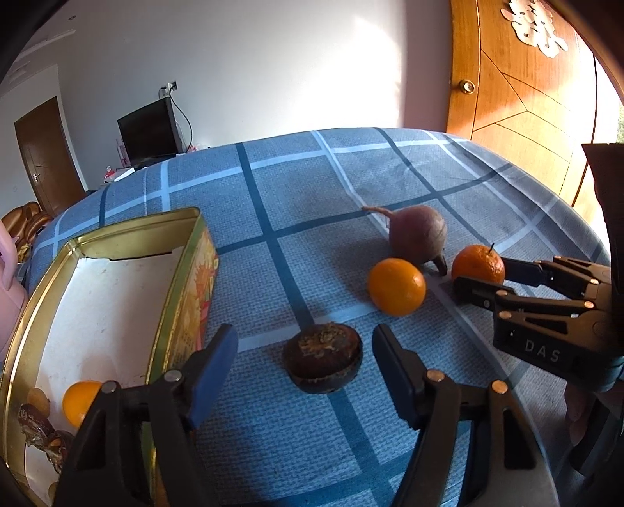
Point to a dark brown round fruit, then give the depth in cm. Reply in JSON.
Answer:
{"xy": [323, 359], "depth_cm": 10.8}

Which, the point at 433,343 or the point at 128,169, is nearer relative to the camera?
the point at 433,343

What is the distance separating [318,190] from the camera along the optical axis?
259 millimetres

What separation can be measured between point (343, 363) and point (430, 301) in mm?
95

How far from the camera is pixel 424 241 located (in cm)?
16.4

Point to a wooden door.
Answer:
[527,98]

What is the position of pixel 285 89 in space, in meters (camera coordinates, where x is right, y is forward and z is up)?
(-0.105, 0.989, 0.927)

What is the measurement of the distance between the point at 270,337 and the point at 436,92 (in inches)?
45.86

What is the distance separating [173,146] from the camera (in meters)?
1.30

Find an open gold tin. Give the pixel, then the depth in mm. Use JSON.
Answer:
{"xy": [195, 250], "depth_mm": 150}

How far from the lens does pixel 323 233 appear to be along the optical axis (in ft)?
0.72

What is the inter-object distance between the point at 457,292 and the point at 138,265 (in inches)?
11.22

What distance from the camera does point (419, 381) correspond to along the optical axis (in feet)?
0.22

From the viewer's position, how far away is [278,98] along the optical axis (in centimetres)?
104.0

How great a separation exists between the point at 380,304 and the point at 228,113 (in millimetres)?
1502

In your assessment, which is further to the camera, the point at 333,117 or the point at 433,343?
the point at 333,117

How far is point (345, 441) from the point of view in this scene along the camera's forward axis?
0.327ft

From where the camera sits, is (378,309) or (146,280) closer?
(378,309)

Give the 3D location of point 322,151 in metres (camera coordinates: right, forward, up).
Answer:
(0.022, 0.277, 0.146)

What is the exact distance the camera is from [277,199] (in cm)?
24.8

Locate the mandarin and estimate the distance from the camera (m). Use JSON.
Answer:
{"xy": [478, 261], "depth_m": 0.141}
